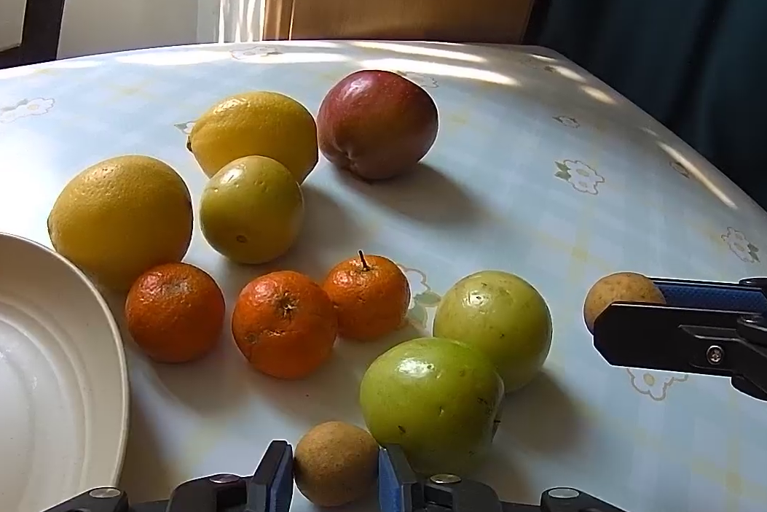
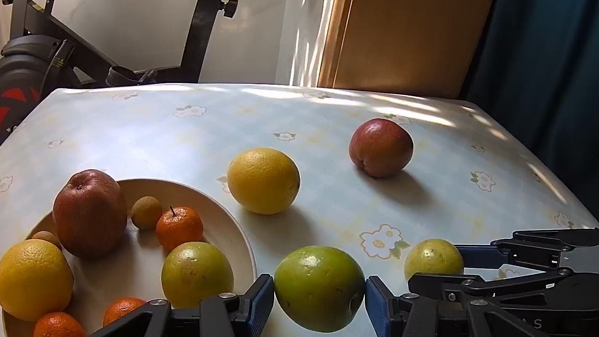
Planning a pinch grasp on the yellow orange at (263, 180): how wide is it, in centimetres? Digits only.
6.0
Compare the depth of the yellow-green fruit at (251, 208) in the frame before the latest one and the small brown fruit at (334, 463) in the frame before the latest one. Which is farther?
yellow-green fruit
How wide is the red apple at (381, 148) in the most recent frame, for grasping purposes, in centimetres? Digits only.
6.5
